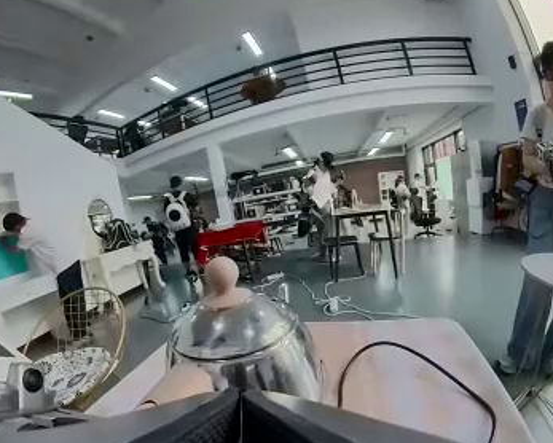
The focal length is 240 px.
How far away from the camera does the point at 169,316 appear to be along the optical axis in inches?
85.82

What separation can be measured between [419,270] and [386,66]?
352.2cm

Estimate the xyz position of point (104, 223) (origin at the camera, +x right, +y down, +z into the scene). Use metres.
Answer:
(-2.282, -0.053, 2.750)

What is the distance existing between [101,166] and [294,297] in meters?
3.178

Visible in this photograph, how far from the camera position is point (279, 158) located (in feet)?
18.600

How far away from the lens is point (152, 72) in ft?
14.593

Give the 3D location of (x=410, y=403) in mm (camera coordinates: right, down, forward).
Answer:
(187, 227, 244)

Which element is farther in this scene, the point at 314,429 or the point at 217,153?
the point at 217,153

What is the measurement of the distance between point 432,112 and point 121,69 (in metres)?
6.078

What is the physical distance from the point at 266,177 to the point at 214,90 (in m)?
2.111

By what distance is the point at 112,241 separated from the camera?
2.584 m

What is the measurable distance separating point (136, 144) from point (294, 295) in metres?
4.965

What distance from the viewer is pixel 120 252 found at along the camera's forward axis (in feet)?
8.496

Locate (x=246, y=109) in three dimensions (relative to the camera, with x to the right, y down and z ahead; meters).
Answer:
(-0.500, -2.040, 4.268)

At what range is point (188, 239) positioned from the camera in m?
3.026

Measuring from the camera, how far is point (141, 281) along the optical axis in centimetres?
298.9

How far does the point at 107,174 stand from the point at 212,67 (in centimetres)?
305.7

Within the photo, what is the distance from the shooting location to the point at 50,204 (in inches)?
78.90

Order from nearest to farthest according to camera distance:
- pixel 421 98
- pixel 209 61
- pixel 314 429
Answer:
pixel 314 429 → pixel 421 98 → pixel 209 61

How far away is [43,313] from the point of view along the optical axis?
1602 mm

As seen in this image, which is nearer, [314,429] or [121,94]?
[314,429]

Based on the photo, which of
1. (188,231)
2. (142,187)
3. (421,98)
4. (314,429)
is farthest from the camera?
(142,187)

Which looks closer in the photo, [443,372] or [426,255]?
[443,372]
